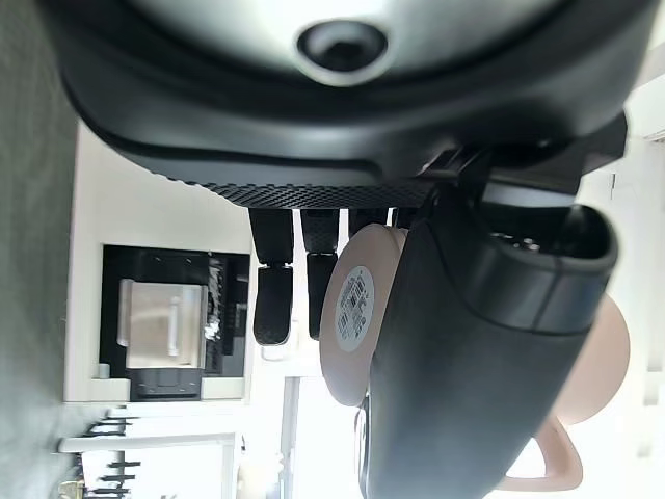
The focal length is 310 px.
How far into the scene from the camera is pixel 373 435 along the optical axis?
0.275ft

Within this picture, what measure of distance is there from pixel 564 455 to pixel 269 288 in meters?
0.123

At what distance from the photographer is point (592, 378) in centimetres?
10.5

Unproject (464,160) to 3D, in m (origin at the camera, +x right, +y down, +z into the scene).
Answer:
(0.023, -0.019, 0.061)

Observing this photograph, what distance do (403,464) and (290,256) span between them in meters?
0.096

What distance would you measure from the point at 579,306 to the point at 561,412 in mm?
68

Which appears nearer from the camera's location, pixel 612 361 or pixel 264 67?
pixel 264 67

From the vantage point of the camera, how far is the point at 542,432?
0.090 m

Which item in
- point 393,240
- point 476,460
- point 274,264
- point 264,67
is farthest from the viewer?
point 274,264

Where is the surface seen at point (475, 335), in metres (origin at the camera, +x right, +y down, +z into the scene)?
(0.025, 0.014, 0.060)

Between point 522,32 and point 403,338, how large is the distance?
5.8 centimetres

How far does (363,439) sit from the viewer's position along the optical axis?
0.088m

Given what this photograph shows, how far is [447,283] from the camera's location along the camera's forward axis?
0.198 ft

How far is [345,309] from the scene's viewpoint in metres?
0.129

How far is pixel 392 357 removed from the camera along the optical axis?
76 mm

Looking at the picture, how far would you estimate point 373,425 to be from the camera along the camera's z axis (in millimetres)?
84

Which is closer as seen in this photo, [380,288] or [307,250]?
[380,288]

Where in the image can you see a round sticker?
(353, 296)
